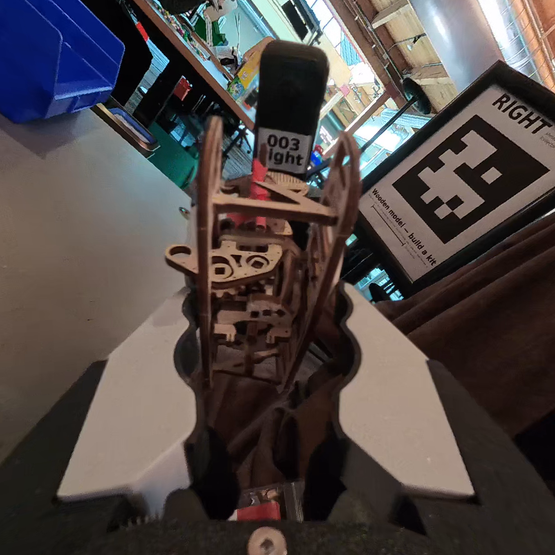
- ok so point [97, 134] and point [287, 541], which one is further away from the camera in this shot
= point [97, 134]
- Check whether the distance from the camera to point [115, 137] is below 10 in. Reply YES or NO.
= NO
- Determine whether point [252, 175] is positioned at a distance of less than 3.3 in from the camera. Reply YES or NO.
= NO
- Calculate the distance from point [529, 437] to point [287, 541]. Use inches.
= 9.2
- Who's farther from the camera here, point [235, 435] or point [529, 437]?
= point [235, 435]
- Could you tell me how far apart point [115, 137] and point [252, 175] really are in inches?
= 18.0
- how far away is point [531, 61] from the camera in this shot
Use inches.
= 128.2
